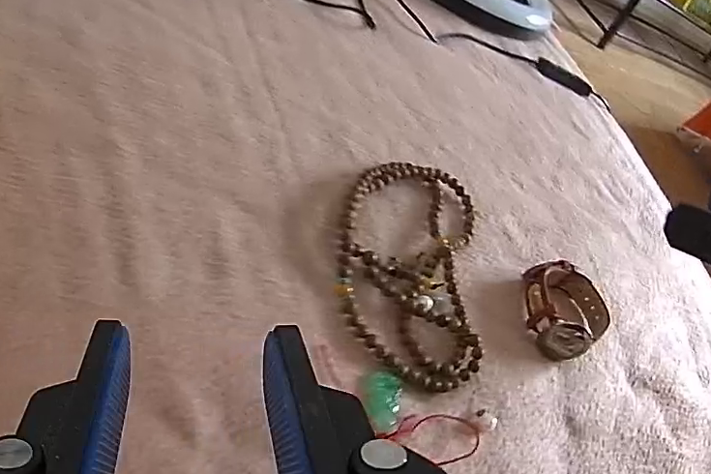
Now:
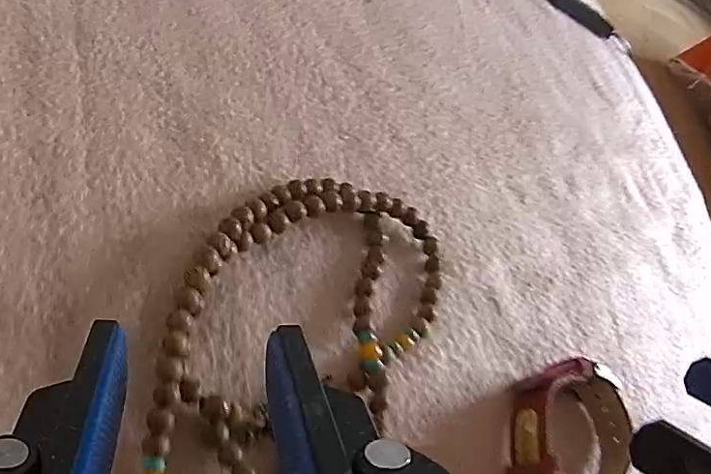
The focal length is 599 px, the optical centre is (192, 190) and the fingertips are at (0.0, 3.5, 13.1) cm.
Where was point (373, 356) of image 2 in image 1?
[446, 245]
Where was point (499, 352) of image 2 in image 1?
[513, 261]
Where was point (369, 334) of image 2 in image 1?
[440, 236]
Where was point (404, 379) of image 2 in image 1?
[460, 263]
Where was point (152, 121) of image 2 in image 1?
[314, 131]
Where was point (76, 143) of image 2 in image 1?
[281, 139]
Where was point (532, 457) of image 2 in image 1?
[539, 307]
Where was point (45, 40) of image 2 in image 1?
[250, 86]
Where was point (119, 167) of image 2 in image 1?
[304, 151]
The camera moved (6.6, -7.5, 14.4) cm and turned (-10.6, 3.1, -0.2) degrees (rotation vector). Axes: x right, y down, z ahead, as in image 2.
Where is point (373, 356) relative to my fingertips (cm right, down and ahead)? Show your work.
In image 1: (446, 245)
Lens distortion: noticeable, but triangulation still works here
With the camera's turn undone = (446, 245) rotated by (10.6, -3.1, 0.2) degrees = (409, 135)
Parallax in y = 135 - 356 = -221 px
Pixels from centre = 135 - 190 = -55 px
Depth = (focal length * move down - pixels from centre * move ahead) / parallax = (599 * (-7.5) - (-55) * 14.4) / (-221) = (-4492.5 - (-792)) / (-221) = -3700.5 / (-221) = 16.7 cm
Right of the camera ≈ 5.4 cm
Down from the camera ≈ 4.9 cm
From the fingertips = (right, down, depth) - fingertips = (5.4, 4.9, 16.7) - (0.0, 3.5, 13.1) = (5.4, 1.4, 3.6) cm
Would closing now pinch that exact spot? no
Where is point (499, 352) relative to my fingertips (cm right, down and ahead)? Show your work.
In image 1: (513, 261)
Lens distortion: noticeable, but triangulation still works here
With the camera's turn undone = (513, 261) rotated by (10.6, -3.1, 0.2) degrees = (471, 150)
Parallax in y = 150 - 352 = -202 px
Pixels from centre = 150 - 190 = -40 px
Depth = (focal length * move down - pixels from centre * move ahead) / parallax = (599 * (-7.5) - (-40) * 14.4) / (-202) = (-4492.5 - (-576)) / (-202) = -3916.5 / (-202) = 19.4 cm
Right of the camera ≈ 11.3 cm
Down from the camera ≈ 6.0 cm
From the fingertips = (right, down, depth) - fingertips = (11.3, 6.0, 19.4) - (0.0, 3.5, 13.1) = (11.3, 2.5, 6.3) cm
Would closing now pinch that exact spot? no
